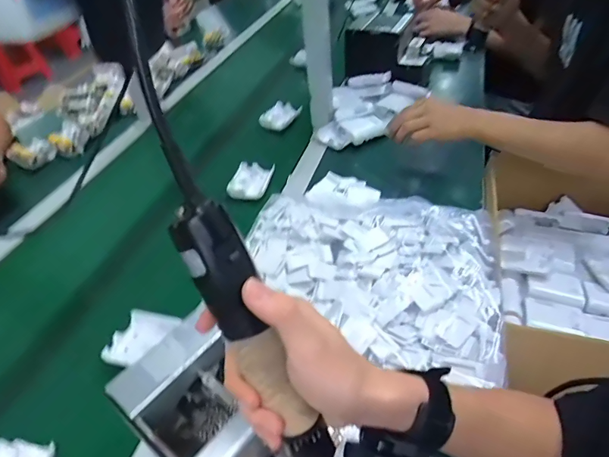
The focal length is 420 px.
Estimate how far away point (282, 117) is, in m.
0.900
